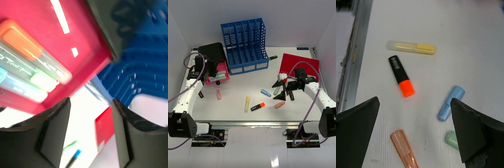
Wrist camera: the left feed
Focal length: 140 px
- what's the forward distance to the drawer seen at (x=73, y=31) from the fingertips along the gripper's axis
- 3.9 in
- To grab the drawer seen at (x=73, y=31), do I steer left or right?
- left
